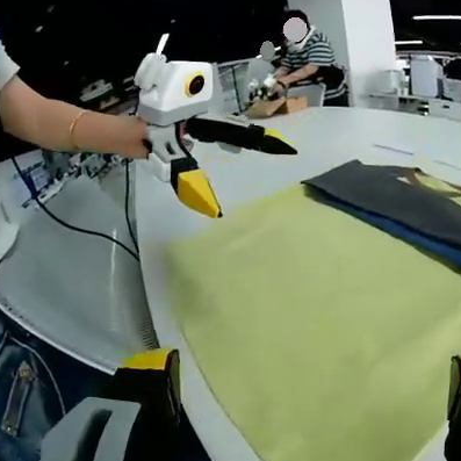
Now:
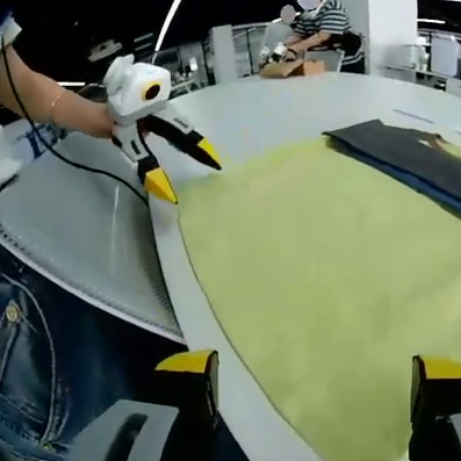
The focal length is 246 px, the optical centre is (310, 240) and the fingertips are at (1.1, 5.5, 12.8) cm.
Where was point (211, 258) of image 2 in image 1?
[198, 318]
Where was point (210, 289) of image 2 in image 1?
[197, 349]
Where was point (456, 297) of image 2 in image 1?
[433, 345]
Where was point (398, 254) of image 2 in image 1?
[372, 308]
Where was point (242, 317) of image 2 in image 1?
[226, 377]
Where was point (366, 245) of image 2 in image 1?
[340, 301]
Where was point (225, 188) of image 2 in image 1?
[209, 246]
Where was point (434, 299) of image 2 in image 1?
[412, 348]
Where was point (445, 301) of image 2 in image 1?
[422, 350]
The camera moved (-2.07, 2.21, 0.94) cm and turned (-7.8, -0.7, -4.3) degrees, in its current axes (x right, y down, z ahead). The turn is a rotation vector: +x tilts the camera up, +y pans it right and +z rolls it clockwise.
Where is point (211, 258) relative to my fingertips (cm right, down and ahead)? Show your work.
In image 1: (198, 318)
Lens distortion: too large to triangulate
Depth by eye ≈ 20.6 cm
Right of the camera ≈ -8.8 cm
Down from the camera ≈ 1.6 cm
Offset = (right, down, depth) - fingertips = (-8.8, 1.6, 20.6) - (1.1, 5.5, 12.8) = (-9.9, -3.9, 7.8) cm
Between the fingers? no
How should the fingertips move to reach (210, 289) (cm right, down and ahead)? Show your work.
In image 1: (197, 349)
Lens distortion: too large to triangulate
Depth by eye ≈ 18.1 cm
Right of the camera ≈ -7.9 cm
Down from the camera ≈ 3.9 cm
Offset = (right, down, depth) - fingertips = (-7.9, 3.9, 18.1) - (1.1, 5.5, 12.8) = (-9.0, -1.6, 5.3) cm
Between the fingers? no
